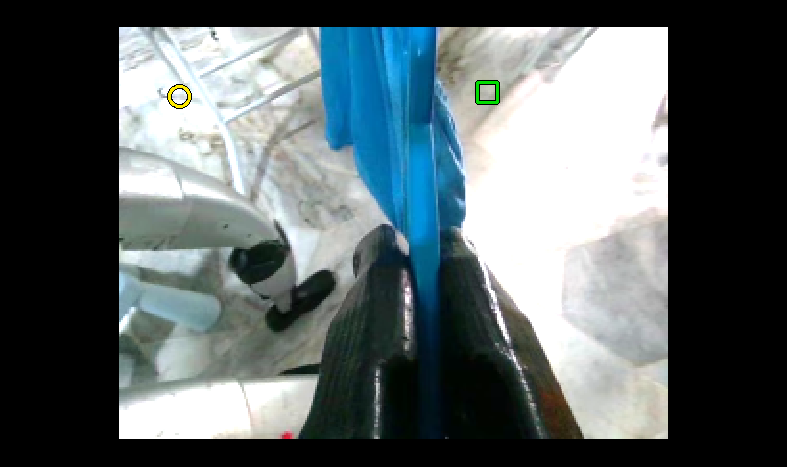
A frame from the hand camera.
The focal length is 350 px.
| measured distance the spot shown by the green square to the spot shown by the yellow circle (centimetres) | 102 |
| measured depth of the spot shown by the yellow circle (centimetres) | 116 |
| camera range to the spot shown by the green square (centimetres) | 109 |
